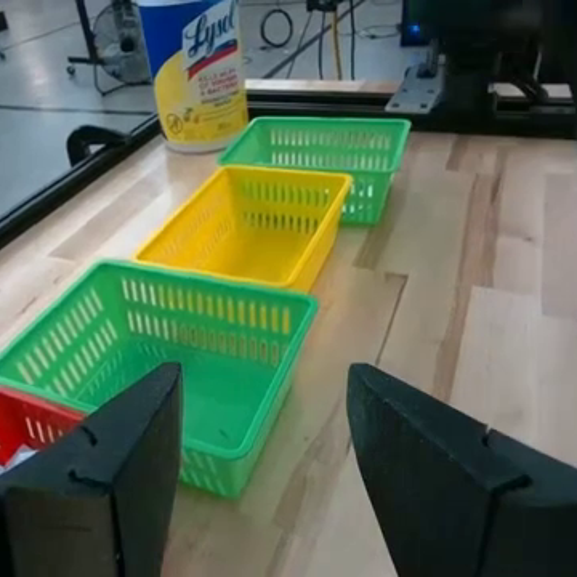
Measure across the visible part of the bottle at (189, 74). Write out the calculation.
Actual size ≈ 10.0 cm
Endpoints: (153, 78), (242, 70)
Apparent size = √((242 - 153)² + (78 - 70)²) = 89 px
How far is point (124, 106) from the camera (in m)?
3.52
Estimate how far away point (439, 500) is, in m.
0.07
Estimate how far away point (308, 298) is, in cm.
28.4
